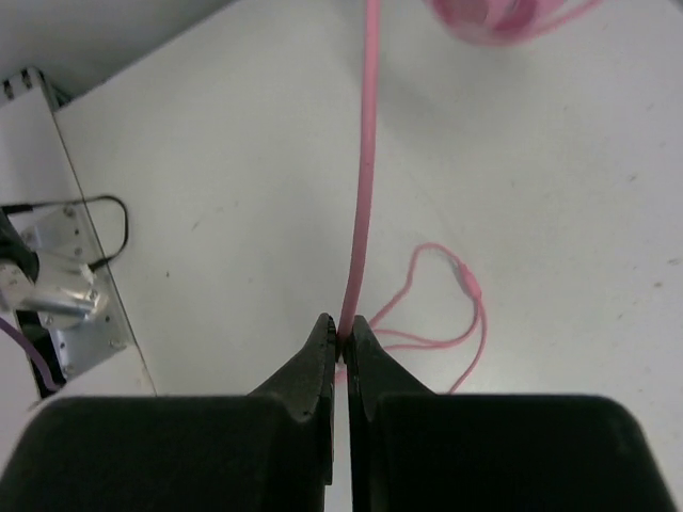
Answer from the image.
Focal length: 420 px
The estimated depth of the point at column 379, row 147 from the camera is 46.2 cm.
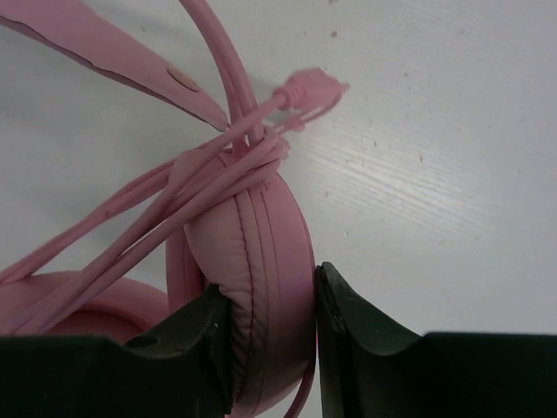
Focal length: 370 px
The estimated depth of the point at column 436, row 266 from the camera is 34.1 cm.
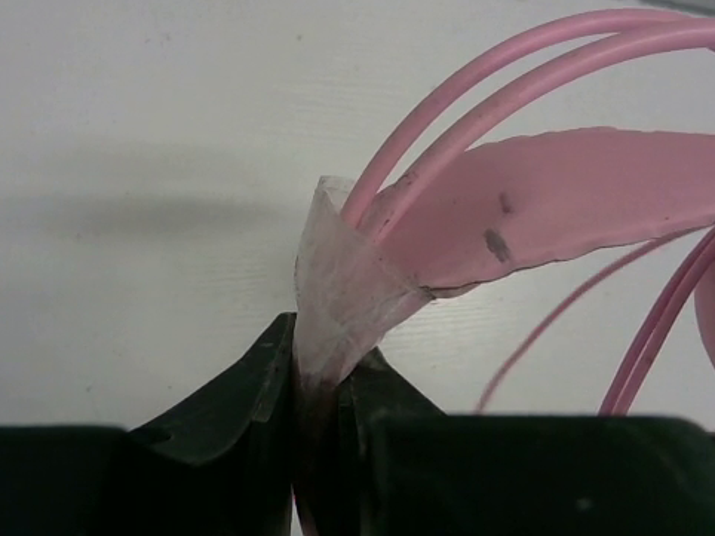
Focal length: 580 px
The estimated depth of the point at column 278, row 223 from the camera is 38.6 cm.
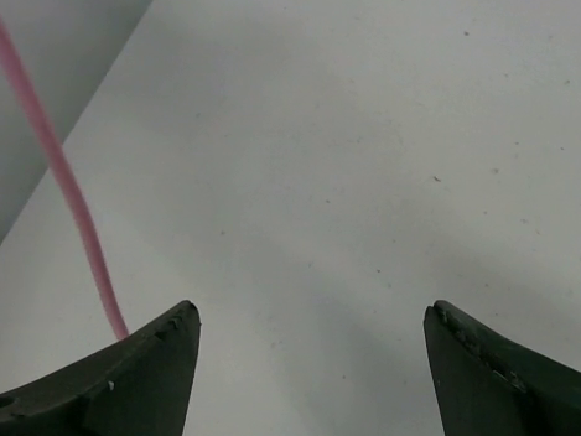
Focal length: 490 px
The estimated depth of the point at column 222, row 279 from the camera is 36.1 cm.
